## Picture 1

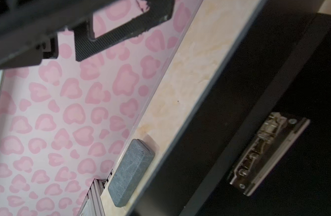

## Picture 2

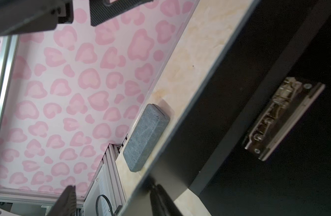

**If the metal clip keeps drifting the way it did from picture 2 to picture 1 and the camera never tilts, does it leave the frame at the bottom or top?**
Bottom

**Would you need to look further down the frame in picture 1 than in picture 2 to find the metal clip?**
Yes

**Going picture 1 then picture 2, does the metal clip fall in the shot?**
No

